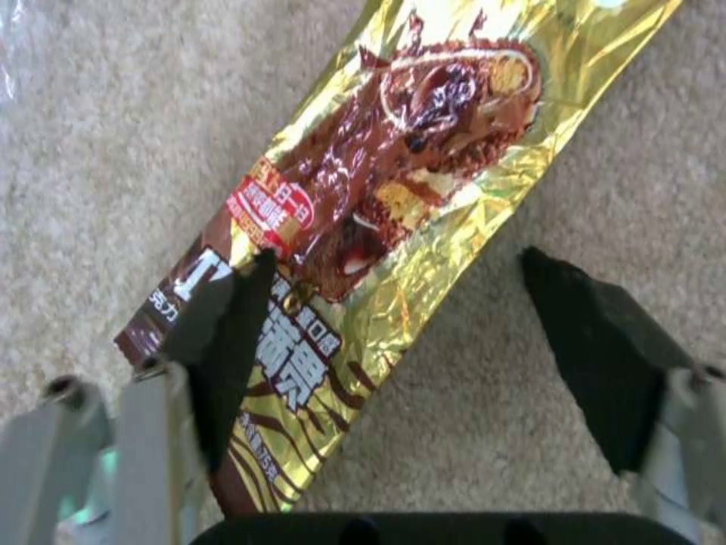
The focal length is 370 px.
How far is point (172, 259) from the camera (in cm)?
12.9
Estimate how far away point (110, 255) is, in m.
0.13
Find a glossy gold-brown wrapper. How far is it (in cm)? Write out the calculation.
Pixel: (445, 107)
Opposite edges: (285, 127), (466, 266)
Span in pixels = √((466 − 285)² + (266 − 127)²) = 228 px
True span ≈ 6.6 cm
Depth = focal length × true span ÷ span in pixels = 370 × 6.6 ÷ 228 = 10.7 cm
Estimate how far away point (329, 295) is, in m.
0.11
